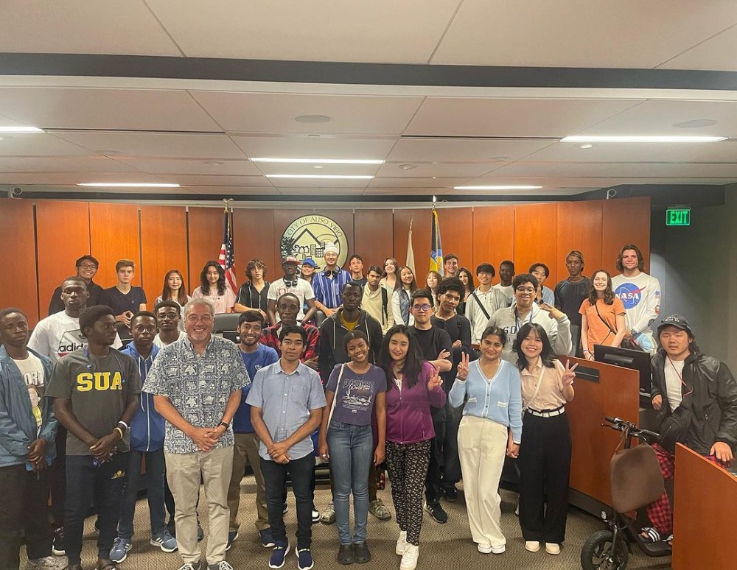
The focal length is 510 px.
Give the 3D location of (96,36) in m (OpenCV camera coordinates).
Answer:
(-1.42, -1.30, 2.64)

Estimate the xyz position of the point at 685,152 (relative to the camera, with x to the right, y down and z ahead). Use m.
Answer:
(3.27, -1.37, 5.23)

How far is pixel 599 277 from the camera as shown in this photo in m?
5.05

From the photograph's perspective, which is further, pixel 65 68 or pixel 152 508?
pixel 152 508

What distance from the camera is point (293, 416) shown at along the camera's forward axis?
10.6 ft

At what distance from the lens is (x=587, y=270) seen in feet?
28.6

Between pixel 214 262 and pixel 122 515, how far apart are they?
3.22 metres

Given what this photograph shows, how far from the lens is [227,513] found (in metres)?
3.22

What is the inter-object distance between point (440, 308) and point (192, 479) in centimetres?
237

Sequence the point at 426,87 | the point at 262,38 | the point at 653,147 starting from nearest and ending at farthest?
1. the point at 262,38
2. the point at 426,87
3. the point at 653,147

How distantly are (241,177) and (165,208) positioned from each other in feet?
8.50

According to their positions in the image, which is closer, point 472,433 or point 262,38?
point 262,38

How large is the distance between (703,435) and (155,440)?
3596 millimetres

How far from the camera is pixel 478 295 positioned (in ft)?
18.5

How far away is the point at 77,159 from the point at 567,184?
662cm

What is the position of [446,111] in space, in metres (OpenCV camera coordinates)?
(0.55, -1.21, 3.54)

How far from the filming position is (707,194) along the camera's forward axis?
8156 mm

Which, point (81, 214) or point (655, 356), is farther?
point (81, 214)

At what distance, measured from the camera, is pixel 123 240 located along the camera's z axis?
825 cm

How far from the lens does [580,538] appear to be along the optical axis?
12.0 feet

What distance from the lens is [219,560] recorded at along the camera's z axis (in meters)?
3.17

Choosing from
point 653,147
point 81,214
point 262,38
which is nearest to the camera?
point 262,38

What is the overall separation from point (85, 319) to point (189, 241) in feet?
19.4
